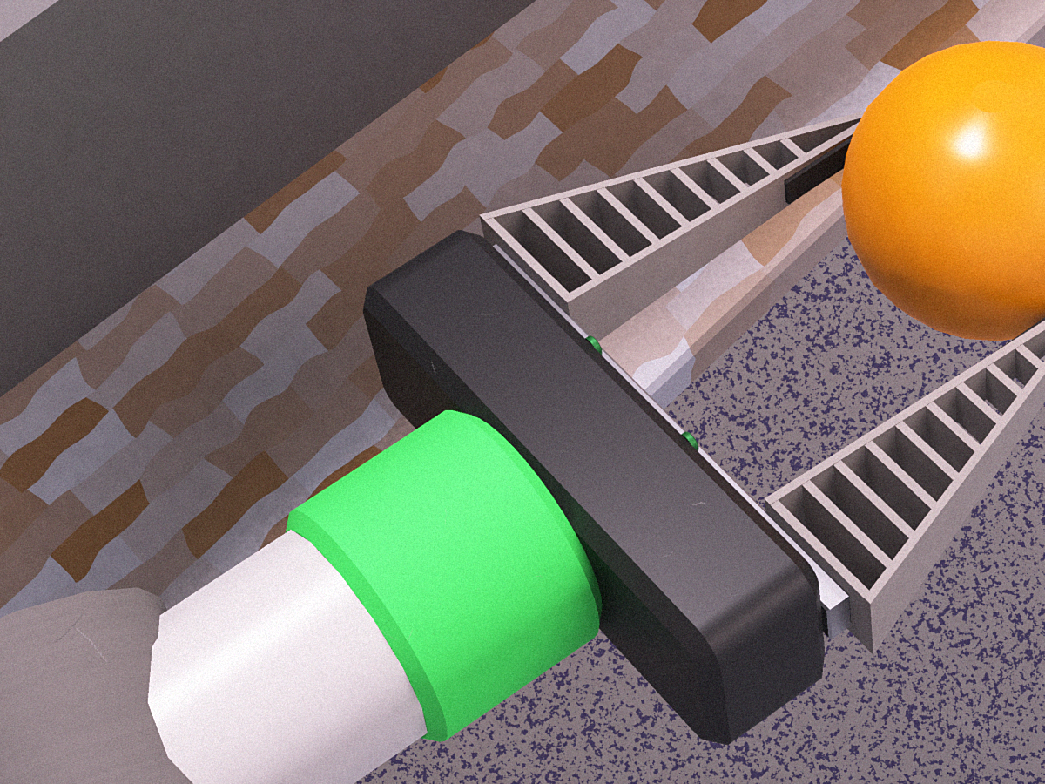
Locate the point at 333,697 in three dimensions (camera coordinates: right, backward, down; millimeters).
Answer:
(-38, -582, 61)

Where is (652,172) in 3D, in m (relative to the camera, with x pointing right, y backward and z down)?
(0.030, -0.667, -0.050)

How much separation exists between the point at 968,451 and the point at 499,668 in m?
0.109

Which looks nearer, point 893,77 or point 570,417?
point 570,417

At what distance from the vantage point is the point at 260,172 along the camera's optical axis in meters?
0.751

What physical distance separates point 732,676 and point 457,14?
24.1 cm

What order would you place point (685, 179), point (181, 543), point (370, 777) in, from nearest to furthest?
1. point (685, 179)
2. point (181, 543)
3. point (370, 777)

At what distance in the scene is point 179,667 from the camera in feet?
1.901

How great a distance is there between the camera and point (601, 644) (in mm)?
1420

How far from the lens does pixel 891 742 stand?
1.406 m

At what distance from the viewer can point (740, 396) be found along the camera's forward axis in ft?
4.789

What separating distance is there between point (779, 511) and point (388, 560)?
8.3 cm

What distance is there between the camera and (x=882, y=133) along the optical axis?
0.637 m

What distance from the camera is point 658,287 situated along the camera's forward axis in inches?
26.03

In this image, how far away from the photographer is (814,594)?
1.911 ft

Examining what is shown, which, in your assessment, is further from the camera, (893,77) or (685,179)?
(893,77)

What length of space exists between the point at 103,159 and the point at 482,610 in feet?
0.525

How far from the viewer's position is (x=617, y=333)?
2.486 feet

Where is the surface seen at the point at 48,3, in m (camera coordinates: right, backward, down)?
(-0.098, -0.599, -0.080)

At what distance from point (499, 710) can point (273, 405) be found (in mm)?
678

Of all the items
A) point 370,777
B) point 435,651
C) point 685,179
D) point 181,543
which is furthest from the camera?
point 370,777

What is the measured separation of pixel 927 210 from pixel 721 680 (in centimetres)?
11.7

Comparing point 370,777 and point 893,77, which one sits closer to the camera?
point 893,77
